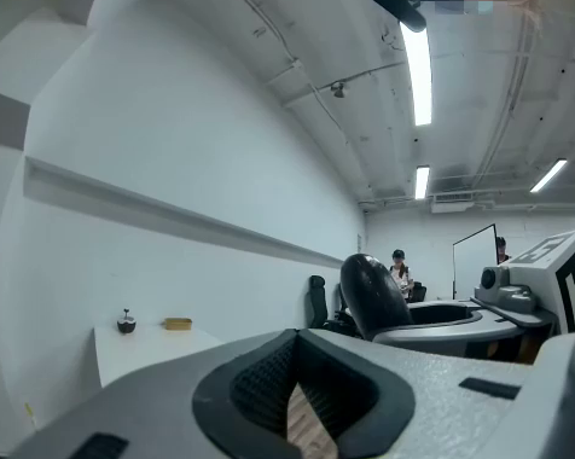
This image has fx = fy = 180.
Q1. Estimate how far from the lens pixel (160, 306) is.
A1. 0.96 m

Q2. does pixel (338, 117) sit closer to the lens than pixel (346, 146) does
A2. Yes

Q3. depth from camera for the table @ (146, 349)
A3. 0.60 m

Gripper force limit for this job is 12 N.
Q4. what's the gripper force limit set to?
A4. The gripper force limit is 12 N.

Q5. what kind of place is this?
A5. Indoor workspace or lab with white walls

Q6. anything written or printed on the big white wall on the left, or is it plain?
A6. The wall on the left looks plain, with just a long horizontal ledge running along it.

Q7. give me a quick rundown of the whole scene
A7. It's a bright indoor room with white walls, strip lights and exposed pipes on the ceiling. Grey and black robot hardware fills the foreground, and a white surface on the left holds a small dark cup-shaped item and a yellowish box-like item. Further back there are dark chairs, a white board and a person in a dark cap, with someone else partly hidden by the board.

